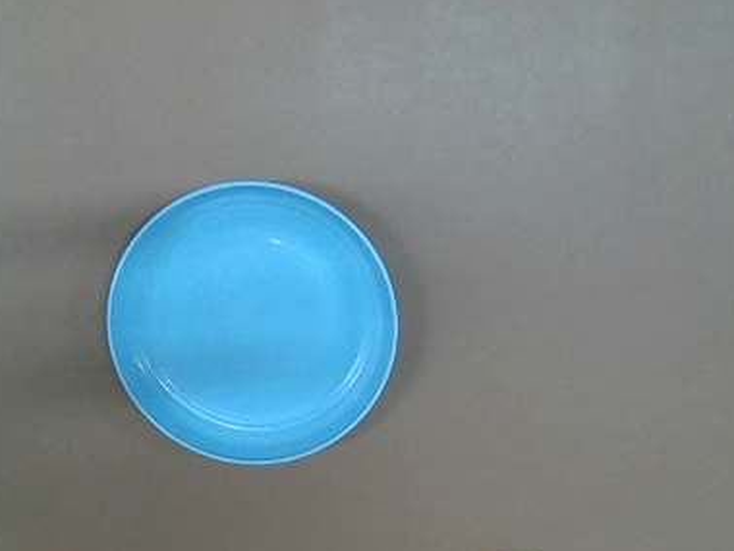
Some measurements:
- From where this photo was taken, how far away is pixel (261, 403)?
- Approximately 53 cm
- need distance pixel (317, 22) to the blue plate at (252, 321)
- Approximately 21 cm
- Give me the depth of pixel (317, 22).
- Approximately 49 cm
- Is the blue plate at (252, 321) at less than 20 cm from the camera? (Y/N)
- N
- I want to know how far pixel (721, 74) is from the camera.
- Approximately 51 cm
